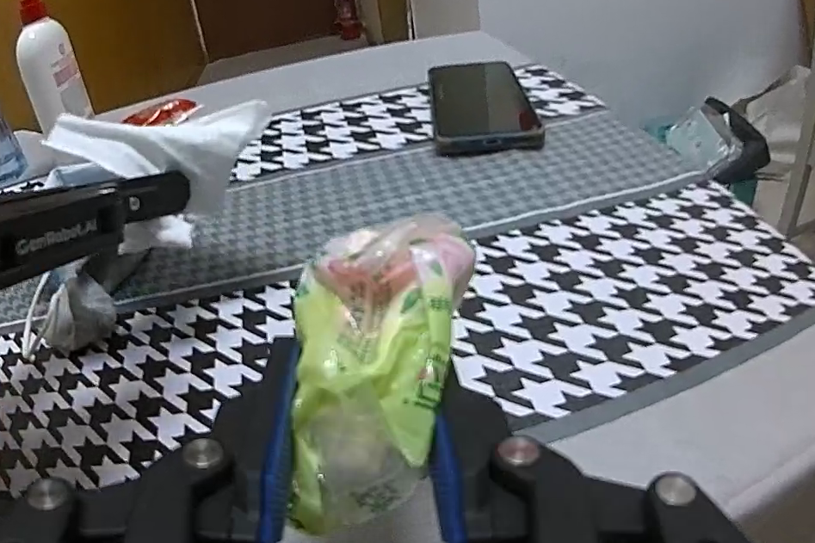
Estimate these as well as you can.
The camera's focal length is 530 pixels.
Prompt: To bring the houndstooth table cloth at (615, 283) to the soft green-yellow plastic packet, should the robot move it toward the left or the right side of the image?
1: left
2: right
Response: 1

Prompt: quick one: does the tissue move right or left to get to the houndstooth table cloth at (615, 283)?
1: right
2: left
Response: 1

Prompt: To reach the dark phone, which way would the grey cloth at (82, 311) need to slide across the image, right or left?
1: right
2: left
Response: 1

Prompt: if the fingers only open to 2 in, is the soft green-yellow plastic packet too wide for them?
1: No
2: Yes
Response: 1

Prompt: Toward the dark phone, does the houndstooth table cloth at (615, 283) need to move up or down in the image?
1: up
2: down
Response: 1

